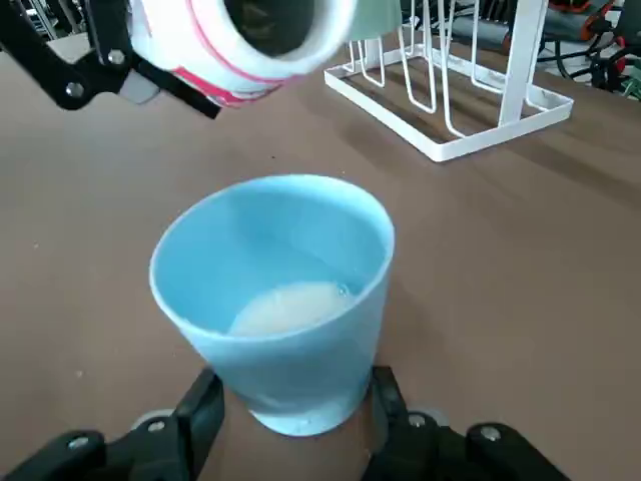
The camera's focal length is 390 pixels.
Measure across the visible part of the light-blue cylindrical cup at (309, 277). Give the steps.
True size ≈ 7.1 cm
Edge pixels: (210, 363), (385, 212)
Size in the image = sqrt((385 - 210)^2 + (363 - 212)^2) = 231 px
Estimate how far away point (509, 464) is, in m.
0.086
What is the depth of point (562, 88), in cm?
36.0
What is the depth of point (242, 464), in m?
0.153
